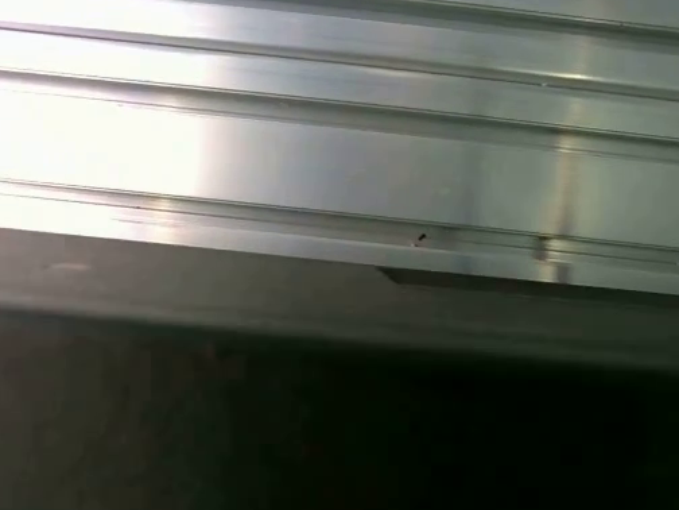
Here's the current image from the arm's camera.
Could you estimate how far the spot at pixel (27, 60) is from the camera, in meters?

~0.198 meters

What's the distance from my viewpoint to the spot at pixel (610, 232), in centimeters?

~20.0 centimeters

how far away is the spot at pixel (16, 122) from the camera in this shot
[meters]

~0.204 meters

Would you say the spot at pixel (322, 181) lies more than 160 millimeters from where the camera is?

yes

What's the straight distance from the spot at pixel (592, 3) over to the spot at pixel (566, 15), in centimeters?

~1.0 centimeters

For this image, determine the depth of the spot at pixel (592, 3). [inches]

~7.2 inches

